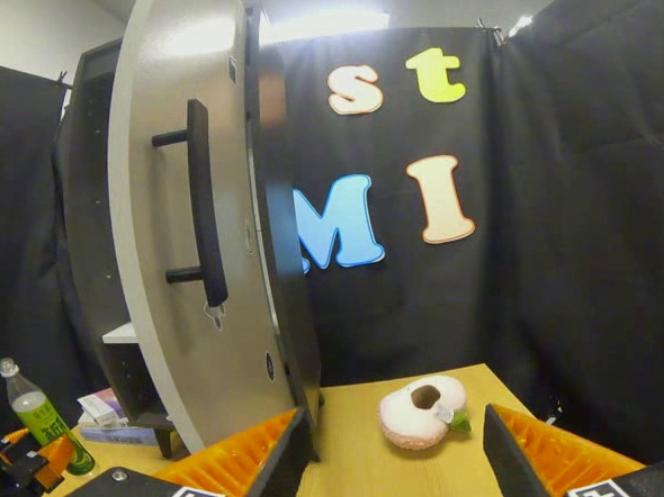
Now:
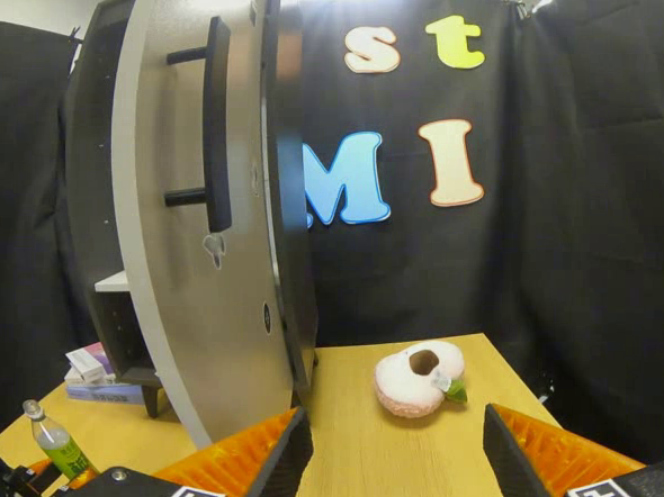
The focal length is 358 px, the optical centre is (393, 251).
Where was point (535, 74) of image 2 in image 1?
[516, 102]
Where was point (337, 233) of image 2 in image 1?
[333, 276]
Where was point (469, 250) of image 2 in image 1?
[465, 284]
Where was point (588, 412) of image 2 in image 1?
[593, 429]
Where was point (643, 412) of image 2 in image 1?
[649, 426]
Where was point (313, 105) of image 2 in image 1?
[301, 150]
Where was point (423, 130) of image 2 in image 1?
[411, 169]
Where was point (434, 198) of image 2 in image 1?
[427, 236]
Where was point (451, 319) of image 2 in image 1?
[452, 353]
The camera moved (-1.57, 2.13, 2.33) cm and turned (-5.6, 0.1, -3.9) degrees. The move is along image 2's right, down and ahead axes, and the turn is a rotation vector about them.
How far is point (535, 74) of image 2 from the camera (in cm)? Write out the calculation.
Same point in image 1: (516, 102)
Lens distortion: too large to triangulate
Estimated depth ≈ 91.4 cm
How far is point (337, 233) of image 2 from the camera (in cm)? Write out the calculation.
Same point in image 1: (333, 276)
Lens distortion: small
Without the rotation = (333, 276) rotated by (5.6, -0.1, 3.9) degrees = (332, 237)
Disparity in x = 332 - 337 = -5 px, too small to triangulate
Estimated depth ≈ 98.4 cm
